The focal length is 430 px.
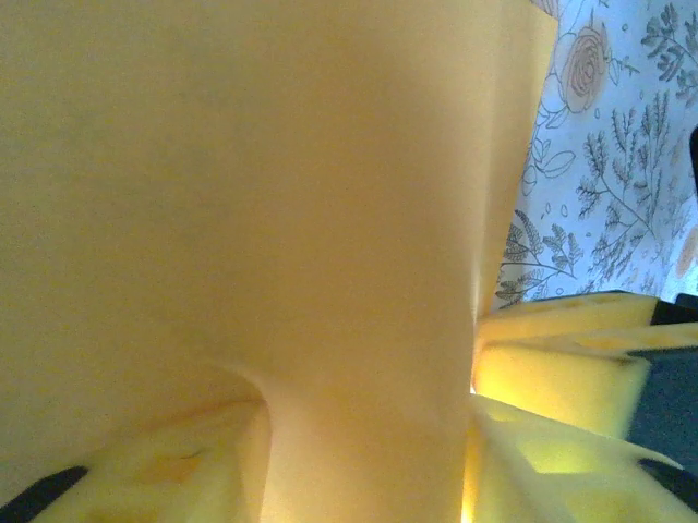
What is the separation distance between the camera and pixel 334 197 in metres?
0.09

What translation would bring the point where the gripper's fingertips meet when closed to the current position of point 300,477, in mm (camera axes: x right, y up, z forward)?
(-15, -21, 14)

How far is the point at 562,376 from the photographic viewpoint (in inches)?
3.87

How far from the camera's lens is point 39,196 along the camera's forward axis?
0.198ft

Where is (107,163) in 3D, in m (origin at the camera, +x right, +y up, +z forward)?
(-0.038, 0.015, 0.065)

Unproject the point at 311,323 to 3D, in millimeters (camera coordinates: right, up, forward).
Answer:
(-9, -14, 97)

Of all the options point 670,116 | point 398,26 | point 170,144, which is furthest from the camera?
point 670,116

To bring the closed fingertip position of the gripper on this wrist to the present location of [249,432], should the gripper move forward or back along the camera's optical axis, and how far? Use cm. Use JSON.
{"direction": "back", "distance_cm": 1.8}

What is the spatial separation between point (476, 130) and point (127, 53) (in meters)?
0.09

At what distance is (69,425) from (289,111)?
6.8cm

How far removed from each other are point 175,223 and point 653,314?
5.70 inches

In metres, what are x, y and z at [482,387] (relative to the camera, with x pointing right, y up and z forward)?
(0.035, -0.034, 0.115)

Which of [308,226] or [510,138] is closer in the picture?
[308,226]

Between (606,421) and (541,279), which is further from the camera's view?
(541,279)

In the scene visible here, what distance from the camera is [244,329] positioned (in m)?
0.09

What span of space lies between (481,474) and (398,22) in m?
0.09

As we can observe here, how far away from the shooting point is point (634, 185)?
7.75 inches

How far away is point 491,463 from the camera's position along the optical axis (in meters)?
0.06

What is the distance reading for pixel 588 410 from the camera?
0.09 meters

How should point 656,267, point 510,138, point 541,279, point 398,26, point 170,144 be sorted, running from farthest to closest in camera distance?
1. point 656,267
2. point 541,279
3. point 510,138
4. point 398,26
5. point 170,144

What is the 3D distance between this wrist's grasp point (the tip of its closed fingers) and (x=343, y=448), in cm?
2.8

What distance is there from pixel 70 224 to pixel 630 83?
194mm

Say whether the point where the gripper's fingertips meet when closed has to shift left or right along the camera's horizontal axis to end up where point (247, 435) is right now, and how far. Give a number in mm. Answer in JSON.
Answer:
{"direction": "left", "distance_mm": 20}

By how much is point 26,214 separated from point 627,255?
246mm

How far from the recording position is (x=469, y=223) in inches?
4.84

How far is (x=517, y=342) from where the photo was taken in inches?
4.45

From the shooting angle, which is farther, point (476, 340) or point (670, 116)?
point (670, 116)
